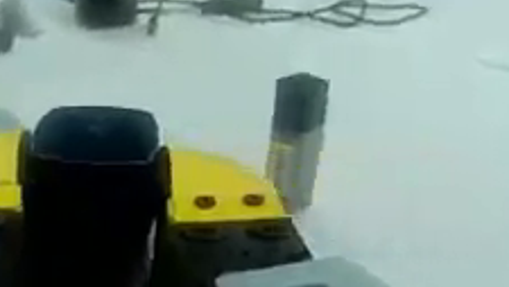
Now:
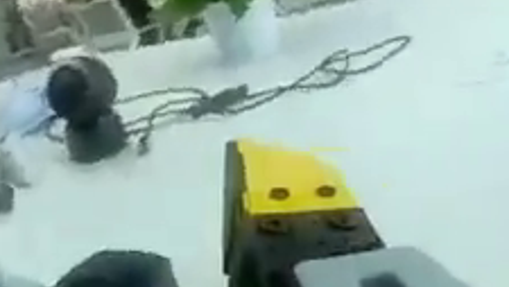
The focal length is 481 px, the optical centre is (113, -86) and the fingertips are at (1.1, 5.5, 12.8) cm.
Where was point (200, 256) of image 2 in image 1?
[189, 138]
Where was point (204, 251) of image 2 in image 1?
[194, 135]
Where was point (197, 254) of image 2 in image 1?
[186, 136]
